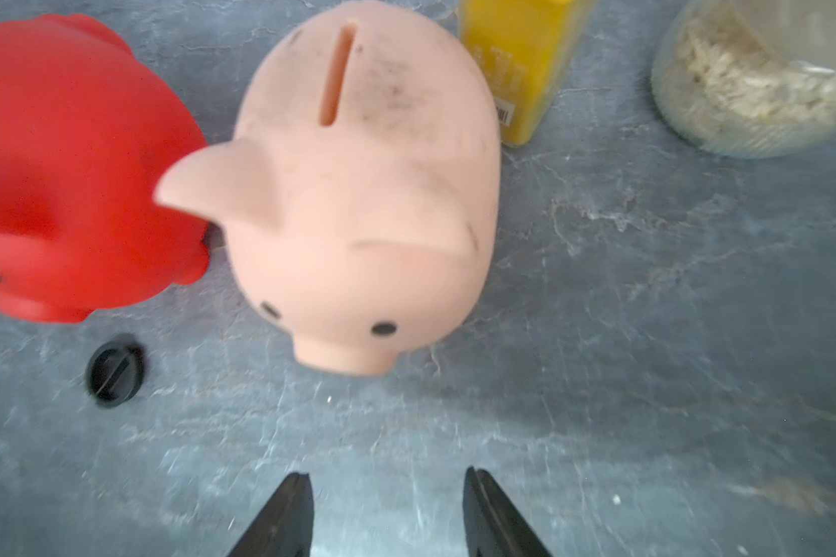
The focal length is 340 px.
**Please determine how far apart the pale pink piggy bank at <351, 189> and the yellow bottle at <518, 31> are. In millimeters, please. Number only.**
94

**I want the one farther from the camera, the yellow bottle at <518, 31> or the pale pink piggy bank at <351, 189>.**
yellow bottle

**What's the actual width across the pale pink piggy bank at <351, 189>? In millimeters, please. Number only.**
94

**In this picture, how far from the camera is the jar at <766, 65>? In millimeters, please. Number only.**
124

